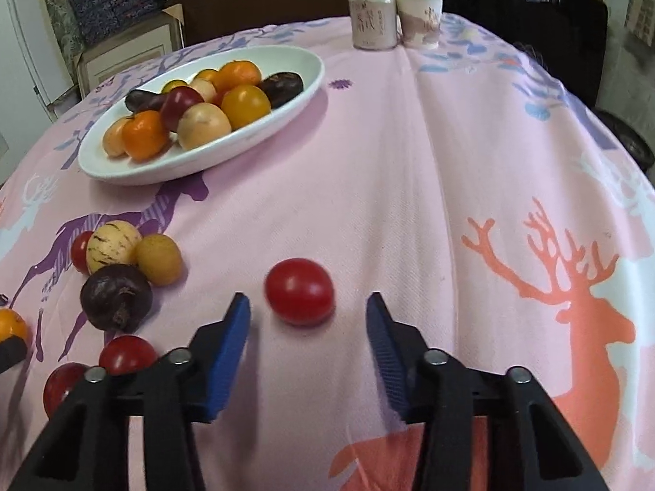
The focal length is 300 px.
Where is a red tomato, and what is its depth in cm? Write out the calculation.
Location: (299, 291)
Edge pixels: (265, 296), (334, 289)
Apparent size = √((334 − 265)² + (296 − 289)²) = 69 px
Physical size ≈ 2.9 cm
Depth = focal length × physical size ÷ apparent size = 300 × 2.9 ÷ 69 = 12.6 cm
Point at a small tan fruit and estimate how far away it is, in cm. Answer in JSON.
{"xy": [159, 259], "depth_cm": 14.0}
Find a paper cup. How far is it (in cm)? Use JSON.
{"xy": [420, 18], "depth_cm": 31.1}
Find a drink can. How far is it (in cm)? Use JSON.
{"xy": [374, 18], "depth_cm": 31.9}
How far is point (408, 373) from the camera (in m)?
0.069
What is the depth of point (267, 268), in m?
0.154
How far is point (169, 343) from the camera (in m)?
0.132
